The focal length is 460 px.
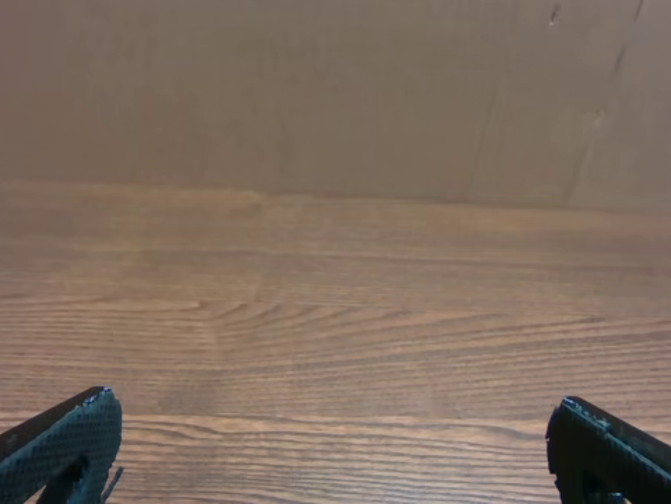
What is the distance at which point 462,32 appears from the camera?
51.5cm

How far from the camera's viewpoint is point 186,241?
48.4 cm

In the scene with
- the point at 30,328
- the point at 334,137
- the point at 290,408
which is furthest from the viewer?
the point at 334,137

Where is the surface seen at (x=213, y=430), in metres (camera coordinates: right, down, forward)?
(-0.077, 0.112, 0.284)

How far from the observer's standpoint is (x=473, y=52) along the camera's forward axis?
52.7cm

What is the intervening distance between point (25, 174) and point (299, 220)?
1.219 ft

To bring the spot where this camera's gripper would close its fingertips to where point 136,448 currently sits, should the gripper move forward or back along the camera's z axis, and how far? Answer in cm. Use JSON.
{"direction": "forward", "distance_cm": 17.4}

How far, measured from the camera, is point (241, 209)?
56.1 cm

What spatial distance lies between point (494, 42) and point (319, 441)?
473 mm

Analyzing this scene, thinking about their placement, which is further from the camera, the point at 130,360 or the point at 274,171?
the point at 274,171

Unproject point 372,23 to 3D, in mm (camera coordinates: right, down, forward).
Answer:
(41, -256, 507)

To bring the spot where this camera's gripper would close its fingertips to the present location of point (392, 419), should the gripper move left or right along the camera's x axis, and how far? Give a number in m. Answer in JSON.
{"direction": "right", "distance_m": 0.038}

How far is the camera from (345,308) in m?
0.402

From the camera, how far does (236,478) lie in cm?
25.8

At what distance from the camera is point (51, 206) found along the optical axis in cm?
53.3

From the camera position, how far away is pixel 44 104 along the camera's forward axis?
54.6 cm

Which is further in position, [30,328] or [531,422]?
[30,328]

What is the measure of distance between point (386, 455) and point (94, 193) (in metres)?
0.483

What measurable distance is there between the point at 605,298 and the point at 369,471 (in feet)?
1.047

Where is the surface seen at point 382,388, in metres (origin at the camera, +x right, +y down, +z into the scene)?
(0.033, 0.098, 0.325)

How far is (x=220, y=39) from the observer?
512 mm

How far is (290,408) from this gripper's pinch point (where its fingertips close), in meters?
0.223

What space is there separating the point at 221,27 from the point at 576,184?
1.641 ft

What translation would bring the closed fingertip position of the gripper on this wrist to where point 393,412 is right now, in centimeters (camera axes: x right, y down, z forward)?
(4.0, 7.5, 21.2)

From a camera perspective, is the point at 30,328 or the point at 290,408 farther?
the point at 30,328

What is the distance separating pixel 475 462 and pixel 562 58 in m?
0.477

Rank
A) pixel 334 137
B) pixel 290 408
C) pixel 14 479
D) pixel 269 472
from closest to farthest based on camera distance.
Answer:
pixel 14 479
pixel 269 472
pixel 290 408
pixel 334 137
